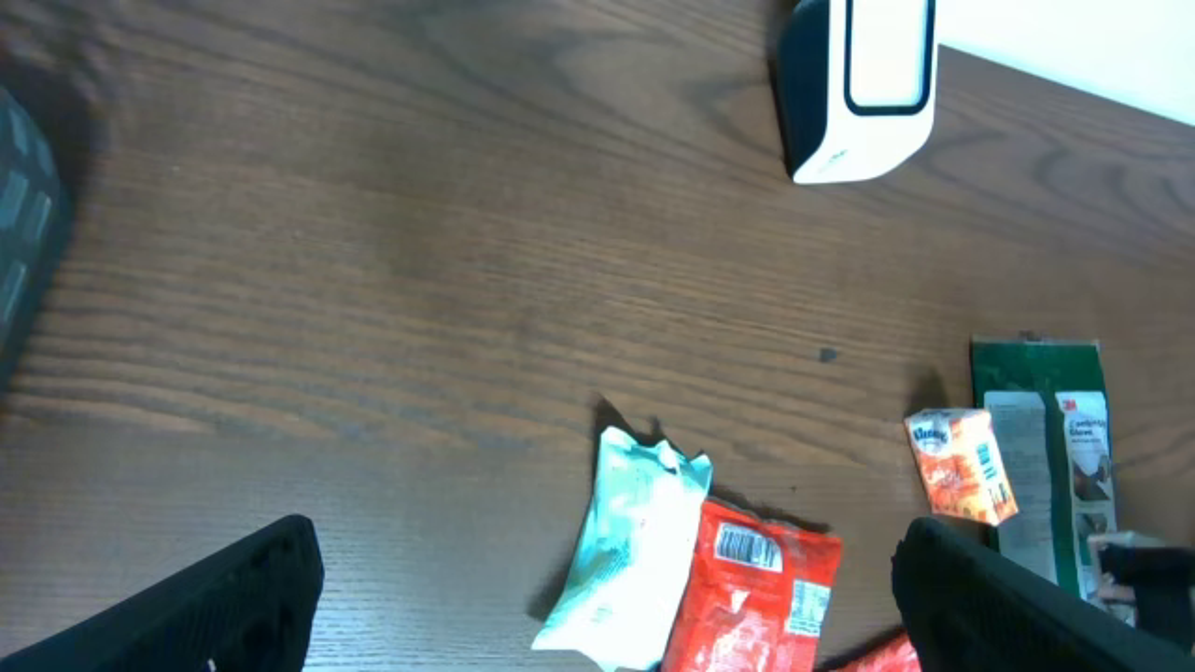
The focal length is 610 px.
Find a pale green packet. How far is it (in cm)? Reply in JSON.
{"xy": [611, 616], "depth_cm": 33.7}
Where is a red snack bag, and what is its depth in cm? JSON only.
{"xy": [766, 562], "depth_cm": 36.5}
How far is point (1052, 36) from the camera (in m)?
0.50
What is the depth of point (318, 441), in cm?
32.5
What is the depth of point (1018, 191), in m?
0.52
